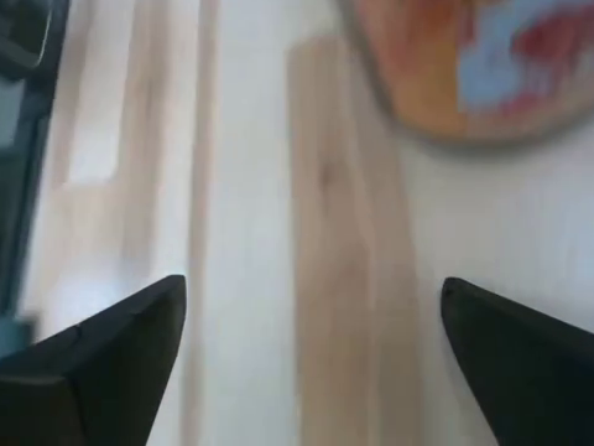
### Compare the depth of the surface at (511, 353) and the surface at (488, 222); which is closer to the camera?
The surface at (511, 353).

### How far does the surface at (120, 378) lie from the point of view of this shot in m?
~0.070 m.

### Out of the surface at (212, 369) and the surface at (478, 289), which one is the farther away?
The surface at (212, 369).

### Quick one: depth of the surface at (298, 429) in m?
~0.114 m.

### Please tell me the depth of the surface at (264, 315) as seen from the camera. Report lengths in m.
~0.130 m.

